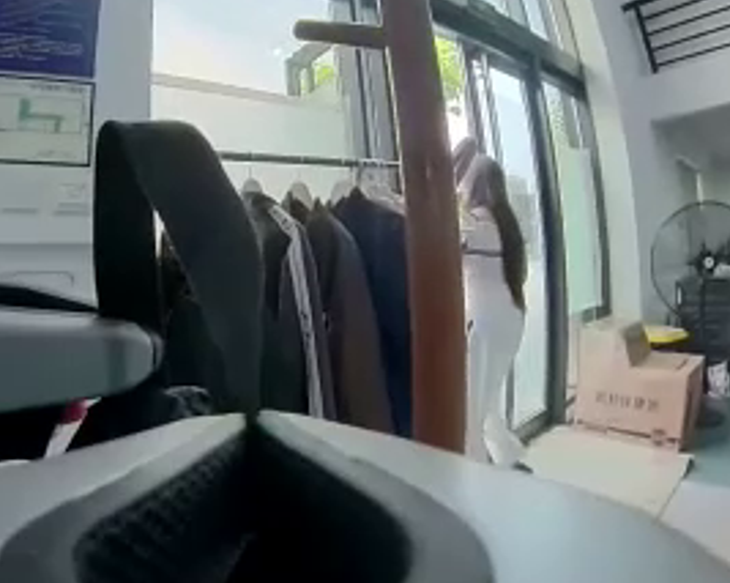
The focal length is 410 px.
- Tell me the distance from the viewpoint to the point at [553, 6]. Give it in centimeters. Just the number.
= 325.5
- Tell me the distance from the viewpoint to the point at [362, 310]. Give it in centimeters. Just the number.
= 93.5
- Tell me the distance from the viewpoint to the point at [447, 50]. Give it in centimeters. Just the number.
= 215.2
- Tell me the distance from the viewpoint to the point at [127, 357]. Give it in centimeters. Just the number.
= 12.9
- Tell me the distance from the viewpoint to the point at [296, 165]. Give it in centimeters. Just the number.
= 108.0
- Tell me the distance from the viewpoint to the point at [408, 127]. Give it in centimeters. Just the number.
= 23.9
